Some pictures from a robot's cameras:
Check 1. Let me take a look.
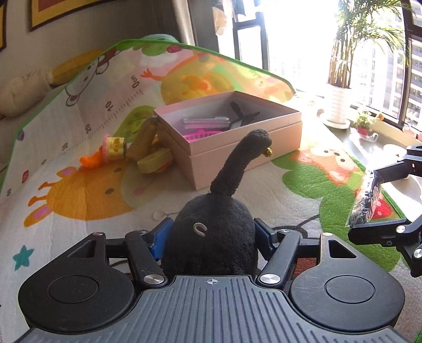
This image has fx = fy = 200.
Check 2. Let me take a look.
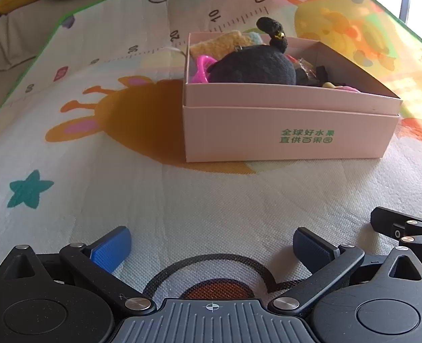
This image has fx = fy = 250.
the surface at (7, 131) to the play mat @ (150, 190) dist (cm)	23.3
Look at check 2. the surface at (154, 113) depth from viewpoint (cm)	26.0
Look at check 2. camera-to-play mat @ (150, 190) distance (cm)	18.3
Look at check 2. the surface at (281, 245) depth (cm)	14.9
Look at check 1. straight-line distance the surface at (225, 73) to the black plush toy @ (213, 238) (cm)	50.1
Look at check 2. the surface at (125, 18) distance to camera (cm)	52.5
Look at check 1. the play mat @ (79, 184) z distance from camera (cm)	29.1
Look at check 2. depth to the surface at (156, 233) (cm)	15.5
